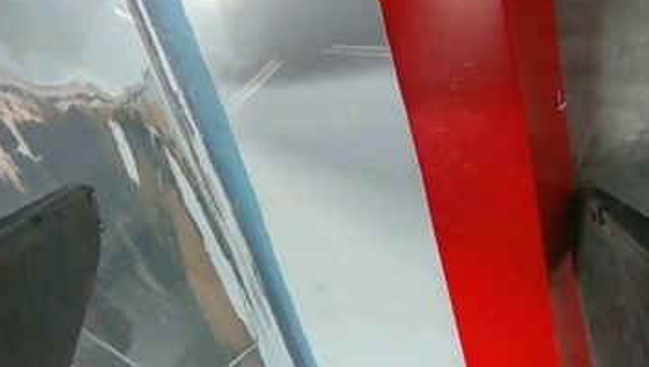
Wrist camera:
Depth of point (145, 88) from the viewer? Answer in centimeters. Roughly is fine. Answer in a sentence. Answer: The z-distance from the camera to point (145, 88) is 18cm.
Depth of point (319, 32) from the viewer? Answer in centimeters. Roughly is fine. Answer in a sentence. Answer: The z-distance from the camera to point (319, 32) is 15cm.
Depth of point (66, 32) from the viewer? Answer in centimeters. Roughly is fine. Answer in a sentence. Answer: The z-distance from the camera to point (66, 32) is 18cm.
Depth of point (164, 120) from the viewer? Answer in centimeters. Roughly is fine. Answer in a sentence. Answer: The z-distance from the camera to point (164, 120) is 19cm.
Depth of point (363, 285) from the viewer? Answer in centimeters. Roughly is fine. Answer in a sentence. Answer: The z-distance from the camera to point (363, 285) is 19cm.
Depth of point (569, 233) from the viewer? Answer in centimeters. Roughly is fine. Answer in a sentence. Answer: The z-distance from the camera to point (569, 233) is 14cm.
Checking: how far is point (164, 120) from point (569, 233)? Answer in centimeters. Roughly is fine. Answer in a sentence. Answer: The distance from point (164, 120) to point (569, 233) is 9cm.
